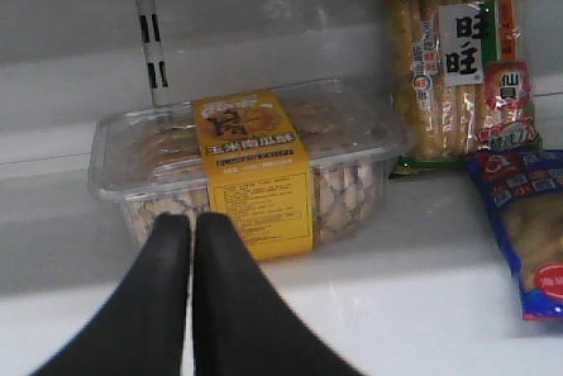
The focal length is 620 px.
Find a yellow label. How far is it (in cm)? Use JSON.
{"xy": [251, 167], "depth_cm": 43.1}
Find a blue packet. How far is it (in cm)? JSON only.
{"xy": [547, 238], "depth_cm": 40.5}
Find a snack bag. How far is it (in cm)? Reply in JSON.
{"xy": [458, 52], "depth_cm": 54.0}
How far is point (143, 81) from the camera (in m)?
0.637
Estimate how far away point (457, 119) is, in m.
0.544
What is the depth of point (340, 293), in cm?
43.0
